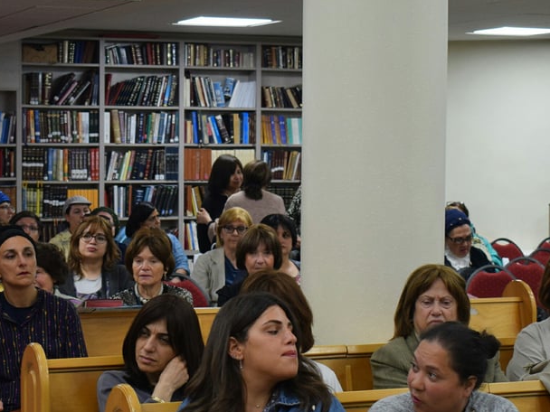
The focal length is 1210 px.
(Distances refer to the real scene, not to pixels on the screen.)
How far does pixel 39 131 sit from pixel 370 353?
7.34 m

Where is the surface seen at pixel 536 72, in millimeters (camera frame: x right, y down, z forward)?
(2780, -1415, 12942)

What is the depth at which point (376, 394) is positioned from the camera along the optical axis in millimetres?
3699

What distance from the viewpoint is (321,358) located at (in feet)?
15.1

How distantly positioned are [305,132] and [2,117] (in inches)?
253

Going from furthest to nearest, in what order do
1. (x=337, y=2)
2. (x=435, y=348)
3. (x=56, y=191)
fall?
(x=56, y=191) > (x=337, y=2) > (x=435, y=348)

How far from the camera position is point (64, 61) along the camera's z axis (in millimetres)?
11513

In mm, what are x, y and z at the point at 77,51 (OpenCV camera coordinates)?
(-1900, -1490, 11583)

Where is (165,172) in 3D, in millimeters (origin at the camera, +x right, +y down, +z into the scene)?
(-1089, -336, 11928)

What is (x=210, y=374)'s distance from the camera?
10.8 feet

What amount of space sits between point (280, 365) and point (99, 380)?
1025 mm

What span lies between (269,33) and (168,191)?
73.3 inches

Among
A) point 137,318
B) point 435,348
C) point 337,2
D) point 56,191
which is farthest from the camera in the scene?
point 56,191

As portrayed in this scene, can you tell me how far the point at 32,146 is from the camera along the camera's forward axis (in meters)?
11.4

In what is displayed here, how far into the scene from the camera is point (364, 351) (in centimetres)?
468

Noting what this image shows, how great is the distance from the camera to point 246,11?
9.79m

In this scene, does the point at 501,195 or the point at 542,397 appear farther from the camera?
the point at 501,195

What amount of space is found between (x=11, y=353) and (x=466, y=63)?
9.07 m

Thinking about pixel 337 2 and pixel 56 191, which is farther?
pixel 56 191

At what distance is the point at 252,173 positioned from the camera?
8.78 m

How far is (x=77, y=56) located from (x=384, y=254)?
7021 millimetres

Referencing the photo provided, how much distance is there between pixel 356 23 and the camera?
203 inches

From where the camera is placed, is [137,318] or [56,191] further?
[56,191]
